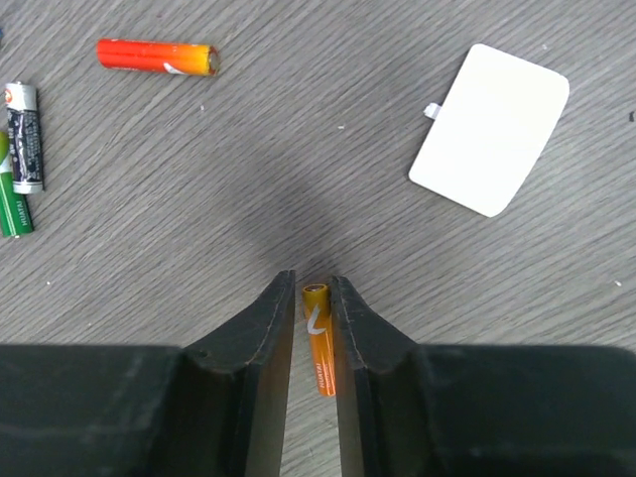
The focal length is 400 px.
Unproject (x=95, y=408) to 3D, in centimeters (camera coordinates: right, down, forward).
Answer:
(-1.8, 1.3, 3.1)

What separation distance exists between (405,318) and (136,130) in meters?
0.127

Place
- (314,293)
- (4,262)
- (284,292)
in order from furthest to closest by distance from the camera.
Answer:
(4,262) > (314,293) > (284,292)

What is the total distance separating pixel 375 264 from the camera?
0.485 ft

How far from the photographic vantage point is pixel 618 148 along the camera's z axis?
0.416ft

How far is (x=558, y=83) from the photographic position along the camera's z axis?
0.402ft

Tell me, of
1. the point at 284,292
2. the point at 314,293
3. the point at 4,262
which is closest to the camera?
the point at 284,292

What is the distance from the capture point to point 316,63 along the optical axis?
5.42 inches

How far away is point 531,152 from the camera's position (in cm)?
12.8

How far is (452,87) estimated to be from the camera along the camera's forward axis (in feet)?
0.424

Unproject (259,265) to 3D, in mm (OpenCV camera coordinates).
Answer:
(-23, 11, 156)

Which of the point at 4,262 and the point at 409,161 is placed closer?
the point at 409,161

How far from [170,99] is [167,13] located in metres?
0.030

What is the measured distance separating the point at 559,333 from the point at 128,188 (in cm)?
17.4

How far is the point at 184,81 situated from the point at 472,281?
0.129 m

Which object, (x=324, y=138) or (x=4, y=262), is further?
(x=4, y=262)

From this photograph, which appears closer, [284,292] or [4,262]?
[284,292]

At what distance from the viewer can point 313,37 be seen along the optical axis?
13.6 cm

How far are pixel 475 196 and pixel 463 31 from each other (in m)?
0.054

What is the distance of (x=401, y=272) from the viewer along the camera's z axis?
0.482 feet

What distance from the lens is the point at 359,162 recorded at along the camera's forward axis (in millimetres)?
142

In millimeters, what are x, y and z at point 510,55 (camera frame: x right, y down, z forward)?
(61, -58, 124)

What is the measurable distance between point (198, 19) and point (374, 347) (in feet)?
0.428
